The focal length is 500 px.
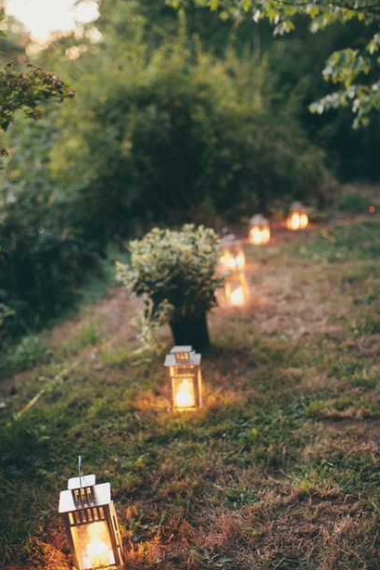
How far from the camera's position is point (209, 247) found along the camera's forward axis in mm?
4467

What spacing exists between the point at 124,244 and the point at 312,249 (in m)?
2.98

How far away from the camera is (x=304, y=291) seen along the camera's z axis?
19.4 ft

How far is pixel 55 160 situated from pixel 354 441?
7.12 m

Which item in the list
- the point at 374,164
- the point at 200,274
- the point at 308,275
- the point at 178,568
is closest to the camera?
the point at 178,568

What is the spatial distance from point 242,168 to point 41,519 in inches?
310

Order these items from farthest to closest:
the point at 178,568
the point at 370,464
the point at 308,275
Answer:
the point at 308,275
the point at 370,464
the point at 178,568

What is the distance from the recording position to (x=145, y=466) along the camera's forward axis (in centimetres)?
325

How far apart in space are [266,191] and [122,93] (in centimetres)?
329

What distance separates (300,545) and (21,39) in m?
21.2

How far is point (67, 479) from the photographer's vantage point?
321 centimetres

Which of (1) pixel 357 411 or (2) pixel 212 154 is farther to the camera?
(2) pixel 212 154

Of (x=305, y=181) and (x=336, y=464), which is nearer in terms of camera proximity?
(x=336, y=464)

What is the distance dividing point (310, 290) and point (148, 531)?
3813 millimetres

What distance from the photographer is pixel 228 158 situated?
915 cm

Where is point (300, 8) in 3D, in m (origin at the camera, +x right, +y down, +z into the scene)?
(0.88, -2.19, 4.01)

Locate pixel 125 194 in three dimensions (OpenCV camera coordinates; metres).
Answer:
(-1.11, -1.56, 8.59)

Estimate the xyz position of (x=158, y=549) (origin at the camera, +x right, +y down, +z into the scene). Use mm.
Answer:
(-170, 1403, 2609)

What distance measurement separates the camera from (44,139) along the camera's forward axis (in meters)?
9.66

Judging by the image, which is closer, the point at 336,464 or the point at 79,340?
the point at 336,464

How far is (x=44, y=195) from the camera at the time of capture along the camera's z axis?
795 cm

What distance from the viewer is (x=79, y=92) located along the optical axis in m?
8.43

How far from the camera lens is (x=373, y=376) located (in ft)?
12.9
